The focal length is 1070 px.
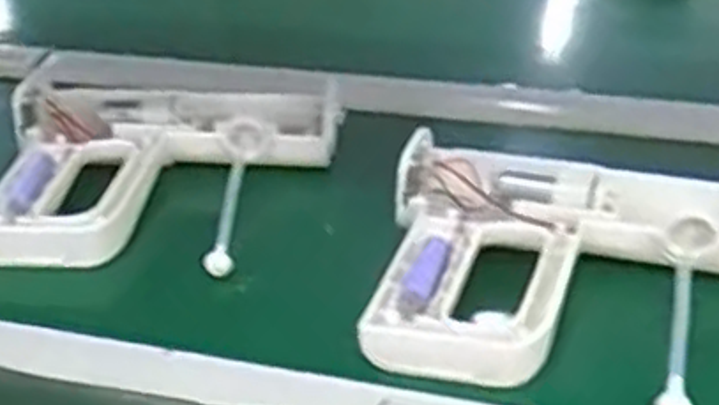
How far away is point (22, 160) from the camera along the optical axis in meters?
0.674

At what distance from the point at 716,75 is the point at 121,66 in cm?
60.4

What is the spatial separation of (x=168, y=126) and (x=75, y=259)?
0.493 feet

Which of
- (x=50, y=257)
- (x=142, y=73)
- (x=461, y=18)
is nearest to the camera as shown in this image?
(x=50, y=257)

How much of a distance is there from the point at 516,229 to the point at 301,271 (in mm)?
131

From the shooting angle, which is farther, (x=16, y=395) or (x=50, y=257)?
(x=50, y=257)

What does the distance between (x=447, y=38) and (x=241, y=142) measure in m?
0.475

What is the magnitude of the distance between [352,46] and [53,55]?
0.339 meters

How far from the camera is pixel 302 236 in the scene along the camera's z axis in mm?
673

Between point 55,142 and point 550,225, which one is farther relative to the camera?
point 55,142

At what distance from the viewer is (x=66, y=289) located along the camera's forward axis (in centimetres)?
61.5

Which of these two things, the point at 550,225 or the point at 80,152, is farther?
the point at 80,152

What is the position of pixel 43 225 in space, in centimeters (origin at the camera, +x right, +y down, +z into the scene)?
(-18.5, 1.3, 60.8)

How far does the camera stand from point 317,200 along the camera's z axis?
0.706 meters

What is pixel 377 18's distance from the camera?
3.677 feet

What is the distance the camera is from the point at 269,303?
0.618m

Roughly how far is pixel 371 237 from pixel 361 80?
14.8cm

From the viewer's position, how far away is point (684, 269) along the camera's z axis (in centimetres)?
57.4

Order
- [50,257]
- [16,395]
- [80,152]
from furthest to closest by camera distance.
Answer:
[80,152]
[50,257]
[16,395]

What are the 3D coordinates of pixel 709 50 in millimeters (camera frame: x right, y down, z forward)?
(338, -146, 1119)

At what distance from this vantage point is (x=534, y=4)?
3.659ft

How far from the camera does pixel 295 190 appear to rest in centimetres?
70.5

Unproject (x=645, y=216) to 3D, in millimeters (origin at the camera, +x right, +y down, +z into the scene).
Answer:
(156, 9, 617)
